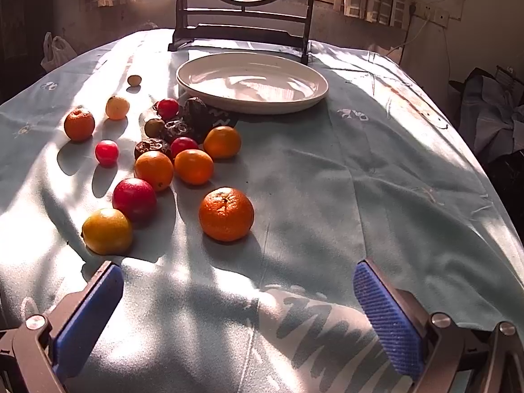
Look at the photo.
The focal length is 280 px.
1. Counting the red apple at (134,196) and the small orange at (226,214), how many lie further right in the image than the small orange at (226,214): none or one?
none
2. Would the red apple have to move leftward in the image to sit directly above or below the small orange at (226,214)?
no
